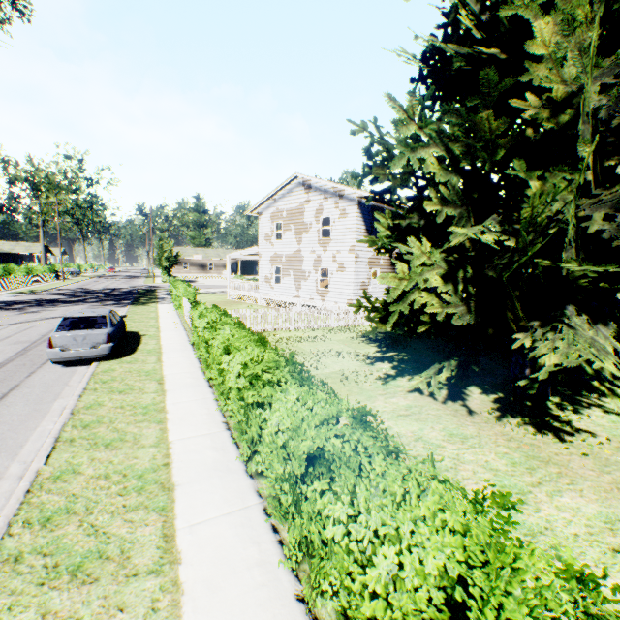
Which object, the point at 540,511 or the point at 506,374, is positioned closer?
the point at 540,511

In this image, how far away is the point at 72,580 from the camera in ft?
11.0

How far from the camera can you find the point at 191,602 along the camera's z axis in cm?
317

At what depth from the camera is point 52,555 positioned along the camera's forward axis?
11.9 feet

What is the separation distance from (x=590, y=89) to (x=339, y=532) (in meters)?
8.14

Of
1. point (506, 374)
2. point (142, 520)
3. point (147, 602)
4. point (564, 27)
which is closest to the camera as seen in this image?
point (147, 602)

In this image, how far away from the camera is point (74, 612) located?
304 centimetres

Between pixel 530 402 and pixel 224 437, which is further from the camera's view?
pixel 530 402

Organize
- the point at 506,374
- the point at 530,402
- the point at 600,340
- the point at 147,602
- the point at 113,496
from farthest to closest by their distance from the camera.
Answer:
the point at 506,374
the point at 530,402
the point at 600,340
the point at 113,496
the point at 147,602

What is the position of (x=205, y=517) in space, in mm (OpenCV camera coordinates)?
(-1421, 2836, 4230)

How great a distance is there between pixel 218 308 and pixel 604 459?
11.8 meters

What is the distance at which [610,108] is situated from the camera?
545 cm

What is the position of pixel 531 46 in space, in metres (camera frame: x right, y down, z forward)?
(4.01, -4.77, 5.62)

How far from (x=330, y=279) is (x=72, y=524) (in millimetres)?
18786

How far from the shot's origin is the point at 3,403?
24.8ft

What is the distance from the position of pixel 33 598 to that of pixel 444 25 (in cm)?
1353

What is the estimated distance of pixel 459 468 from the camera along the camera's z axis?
561cm

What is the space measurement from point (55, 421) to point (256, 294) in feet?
70.0

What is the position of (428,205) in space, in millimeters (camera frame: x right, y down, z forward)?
(2482, -2178, 6484)

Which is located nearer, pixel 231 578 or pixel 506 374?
pixel 231 578

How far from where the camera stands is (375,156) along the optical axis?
812cm

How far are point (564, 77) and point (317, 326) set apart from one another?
14281 mm

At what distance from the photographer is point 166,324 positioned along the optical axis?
17312 millimetres
